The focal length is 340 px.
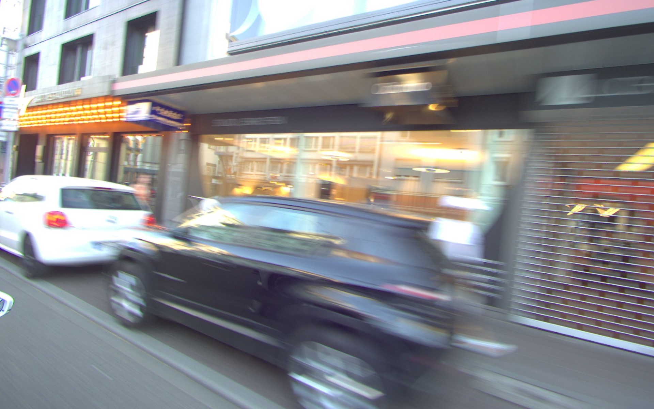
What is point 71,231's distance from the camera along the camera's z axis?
4785 mm

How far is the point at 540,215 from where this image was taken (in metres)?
5.96

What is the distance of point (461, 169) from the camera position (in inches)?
411

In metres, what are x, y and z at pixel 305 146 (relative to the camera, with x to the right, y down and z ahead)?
(-0.52, -1.48, 7.64)

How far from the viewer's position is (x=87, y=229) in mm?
4917

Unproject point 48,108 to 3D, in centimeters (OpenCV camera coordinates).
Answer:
(-913, -328, 1094)

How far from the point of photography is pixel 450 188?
1076 centimetres

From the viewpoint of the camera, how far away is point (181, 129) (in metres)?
8.95

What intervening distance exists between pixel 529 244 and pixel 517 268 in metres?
0.39

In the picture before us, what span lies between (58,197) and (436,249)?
5.10 m

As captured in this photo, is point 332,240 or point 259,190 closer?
point 332,240

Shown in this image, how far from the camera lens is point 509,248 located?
207 inches

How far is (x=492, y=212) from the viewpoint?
559 cm

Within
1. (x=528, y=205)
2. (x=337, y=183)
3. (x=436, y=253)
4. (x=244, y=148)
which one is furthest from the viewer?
(x=337, y=183)

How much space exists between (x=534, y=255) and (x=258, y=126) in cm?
639

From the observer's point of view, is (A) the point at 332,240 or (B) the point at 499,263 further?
(B) the point at 499,263

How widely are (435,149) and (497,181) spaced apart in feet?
8.50

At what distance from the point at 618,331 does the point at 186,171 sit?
10.0 meters

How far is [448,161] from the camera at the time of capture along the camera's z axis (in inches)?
367

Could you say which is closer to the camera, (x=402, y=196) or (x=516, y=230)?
(x=516, y=230)

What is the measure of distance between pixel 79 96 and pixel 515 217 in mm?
10999

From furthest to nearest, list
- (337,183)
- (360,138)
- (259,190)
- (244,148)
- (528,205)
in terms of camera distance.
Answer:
(337,183)
(259,190)
(244,148)
(360,138)
(528,205)

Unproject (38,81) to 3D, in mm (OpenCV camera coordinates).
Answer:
(-12832, -5640, 14873)
